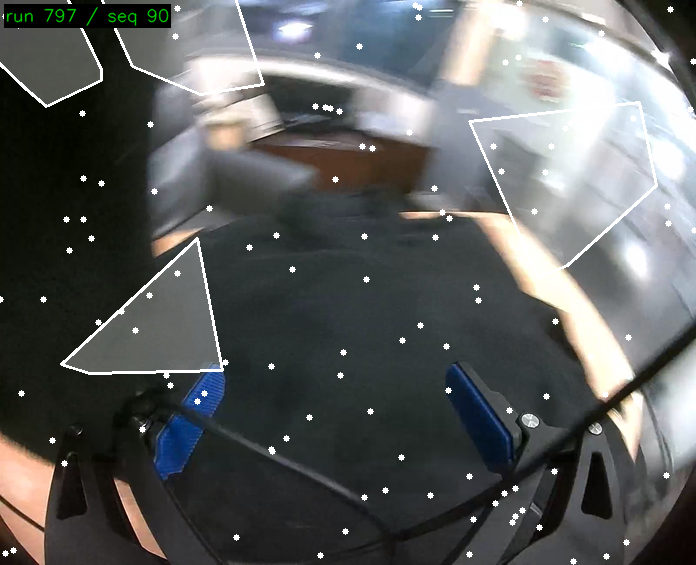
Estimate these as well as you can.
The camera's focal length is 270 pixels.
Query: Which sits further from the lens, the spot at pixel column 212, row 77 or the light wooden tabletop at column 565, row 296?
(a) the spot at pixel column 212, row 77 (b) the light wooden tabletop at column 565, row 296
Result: a
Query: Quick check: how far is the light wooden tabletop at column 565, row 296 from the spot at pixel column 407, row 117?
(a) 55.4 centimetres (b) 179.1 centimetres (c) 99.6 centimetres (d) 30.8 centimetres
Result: b
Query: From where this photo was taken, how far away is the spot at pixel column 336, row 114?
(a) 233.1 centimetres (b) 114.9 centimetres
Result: b
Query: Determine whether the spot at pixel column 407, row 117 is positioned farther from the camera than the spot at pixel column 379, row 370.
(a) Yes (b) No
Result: a
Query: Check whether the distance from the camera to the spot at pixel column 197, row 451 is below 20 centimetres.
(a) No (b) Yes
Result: b
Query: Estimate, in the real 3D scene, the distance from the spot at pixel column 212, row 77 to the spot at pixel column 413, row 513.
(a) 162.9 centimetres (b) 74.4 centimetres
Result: a
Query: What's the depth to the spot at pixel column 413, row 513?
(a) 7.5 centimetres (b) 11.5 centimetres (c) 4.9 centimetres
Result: b
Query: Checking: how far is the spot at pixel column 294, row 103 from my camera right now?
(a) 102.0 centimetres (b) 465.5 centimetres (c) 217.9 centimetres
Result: a
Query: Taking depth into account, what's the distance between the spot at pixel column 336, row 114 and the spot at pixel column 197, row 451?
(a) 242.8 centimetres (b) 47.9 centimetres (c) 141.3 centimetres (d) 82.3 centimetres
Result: c
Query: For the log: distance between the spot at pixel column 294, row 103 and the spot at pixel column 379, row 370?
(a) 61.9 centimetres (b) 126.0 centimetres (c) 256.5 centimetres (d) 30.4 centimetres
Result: b
